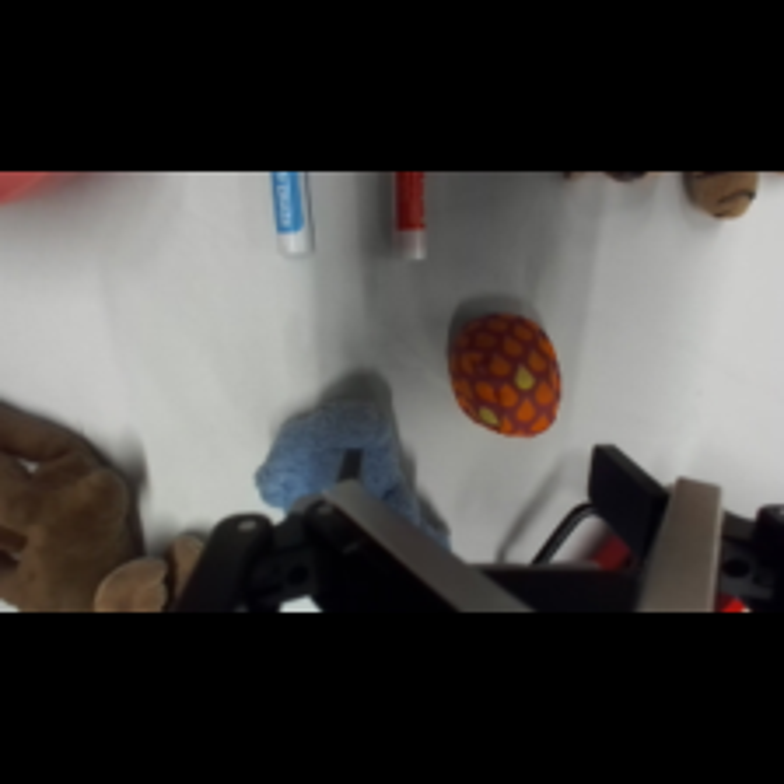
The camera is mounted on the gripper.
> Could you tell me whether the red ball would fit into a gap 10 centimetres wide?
Yes.
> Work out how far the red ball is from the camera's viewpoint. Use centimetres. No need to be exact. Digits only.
21
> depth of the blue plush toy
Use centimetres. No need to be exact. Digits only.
24
